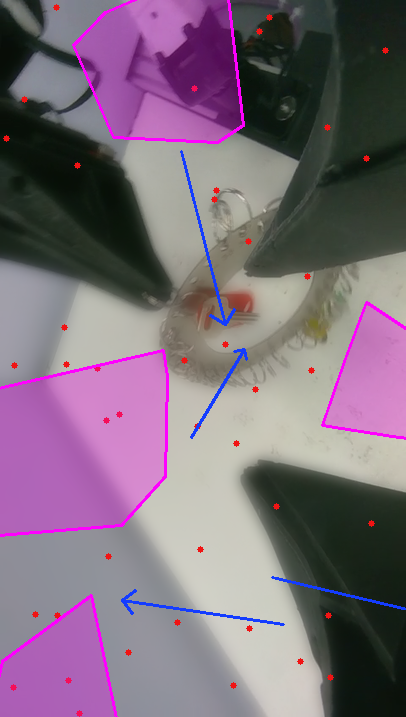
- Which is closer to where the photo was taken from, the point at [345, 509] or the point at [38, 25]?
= point at [345, 509]
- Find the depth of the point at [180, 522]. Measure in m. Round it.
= 0.67
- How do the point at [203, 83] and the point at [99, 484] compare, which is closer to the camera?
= point at [203, 83]
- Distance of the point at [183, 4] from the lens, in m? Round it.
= 0.39
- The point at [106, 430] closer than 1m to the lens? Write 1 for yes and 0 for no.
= 1
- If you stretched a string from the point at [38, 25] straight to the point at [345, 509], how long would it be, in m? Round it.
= 0.32
